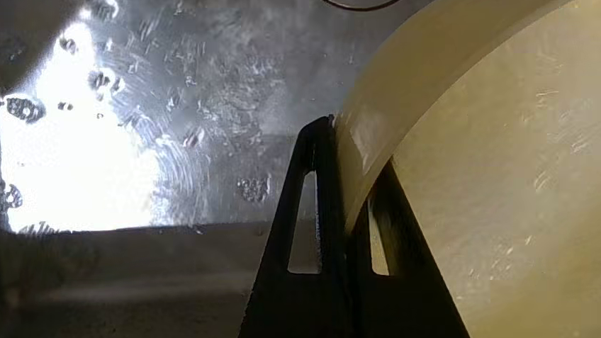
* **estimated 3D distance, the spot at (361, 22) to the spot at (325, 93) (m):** 0.056
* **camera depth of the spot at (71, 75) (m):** 0.284
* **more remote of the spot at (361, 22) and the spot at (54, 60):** spot at (361, 22)
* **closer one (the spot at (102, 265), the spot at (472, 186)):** spot at (472, 186)
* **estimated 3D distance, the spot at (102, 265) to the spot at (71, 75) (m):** 0.132
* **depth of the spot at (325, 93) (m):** 0.335
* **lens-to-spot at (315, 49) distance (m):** 0.322
